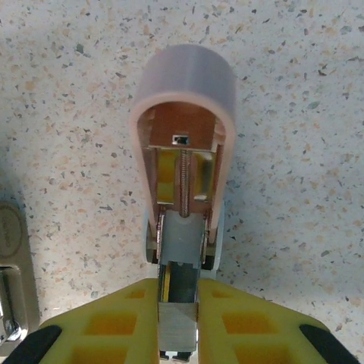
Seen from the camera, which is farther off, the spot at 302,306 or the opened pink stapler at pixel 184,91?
spot at 302,306
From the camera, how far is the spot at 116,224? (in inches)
4.9
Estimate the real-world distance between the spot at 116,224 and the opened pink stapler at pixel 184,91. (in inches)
3.3
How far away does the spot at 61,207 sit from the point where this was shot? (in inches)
5.0
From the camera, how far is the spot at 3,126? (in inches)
5.0
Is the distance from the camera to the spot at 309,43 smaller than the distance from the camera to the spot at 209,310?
no
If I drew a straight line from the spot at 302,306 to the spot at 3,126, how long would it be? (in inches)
5.8
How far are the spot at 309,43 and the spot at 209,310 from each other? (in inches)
4.2
